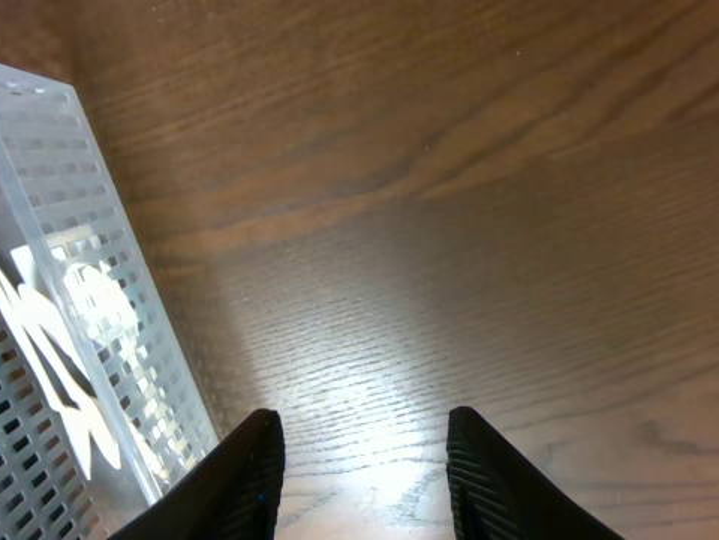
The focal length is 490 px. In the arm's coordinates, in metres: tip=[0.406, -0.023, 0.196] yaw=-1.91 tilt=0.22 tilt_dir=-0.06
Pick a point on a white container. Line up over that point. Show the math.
White container: at (29, 192)
Spot straight below the gripper: (379, 251)
Gap right in the picture ≈ -0.154 m
Gap up in the picture ≈ 0.040 m
Picture right, in the arm's axes = (cos(yaw), sin(yaw)) = (cos(-1.91), sin(-1.91)) = (-0.333, -0.943)
Picture up, in the arm's axes = (-sin(yaw), cos(yaw)) = (0.943, -0.333)
Move = gap right * picture right + gap up * picture up = -0.154 * (-0.333, -0.943) + 0.040 * (0.943, -0.333) = (0.089, 0.132) m
New position = tip + move = (0.406, -0.023) + (0.089, 0.132) = (0.495, 0.109) m
Distance to move = sqrt(0.089^2 + 0.132^2) = 0.159 m
Lined up before moving (within 0.02 m)? 0.159 >= 0.02, so no
